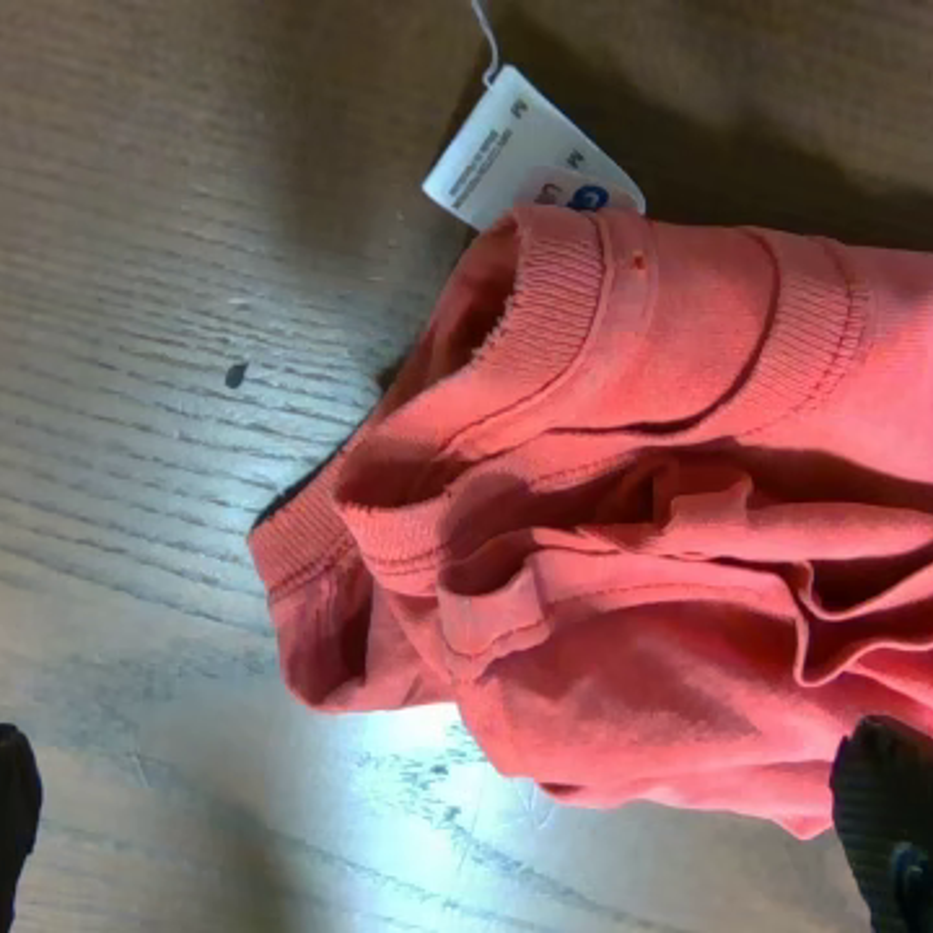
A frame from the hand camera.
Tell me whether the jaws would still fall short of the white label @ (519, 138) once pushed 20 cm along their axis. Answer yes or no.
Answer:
no
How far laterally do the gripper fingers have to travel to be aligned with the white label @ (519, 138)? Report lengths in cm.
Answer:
1.7 cm to the right
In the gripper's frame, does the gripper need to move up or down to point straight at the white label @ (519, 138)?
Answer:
up
